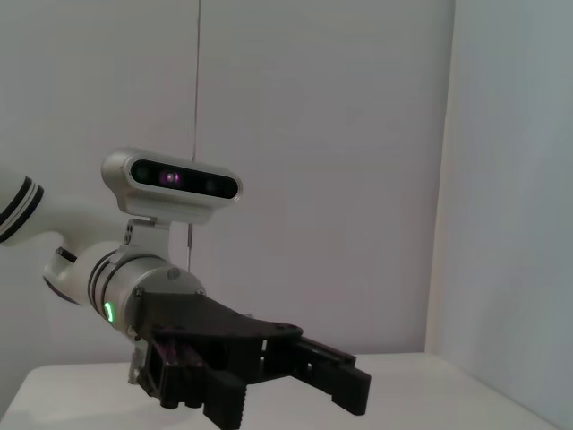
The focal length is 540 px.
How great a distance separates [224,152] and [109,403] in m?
0.30

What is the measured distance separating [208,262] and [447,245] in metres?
0.33

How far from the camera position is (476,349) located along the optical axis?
2.263ft

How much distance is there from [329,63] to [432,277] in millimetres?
329

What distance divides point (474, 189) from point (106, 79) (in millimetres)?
467

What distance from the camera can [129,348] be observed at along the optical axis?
63.8 cm

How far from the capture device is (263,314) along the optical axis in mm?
683

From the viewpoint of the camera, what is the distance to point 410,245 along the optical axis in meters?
0.74

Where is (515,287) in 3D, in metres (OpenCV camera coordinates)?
(0.259, 0.082, 0.635)

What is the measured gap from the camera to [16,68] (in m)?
0.57

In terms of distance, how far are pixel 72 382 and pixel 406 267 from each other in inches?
17.20

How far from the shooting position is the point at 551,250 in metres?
0.59

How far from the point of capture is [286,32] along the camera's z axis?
649mm

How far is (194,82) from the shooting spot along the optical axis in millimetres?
626

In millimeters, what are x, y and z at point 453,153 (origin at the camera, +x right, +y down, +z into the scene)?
(221, -86, 746)

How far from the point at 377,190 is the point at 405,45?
190 millimetres

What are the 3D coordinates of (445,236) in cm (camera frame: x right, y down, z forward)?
(21.2, 2.7, 75.4)

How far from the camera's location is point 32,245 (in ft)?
1.95
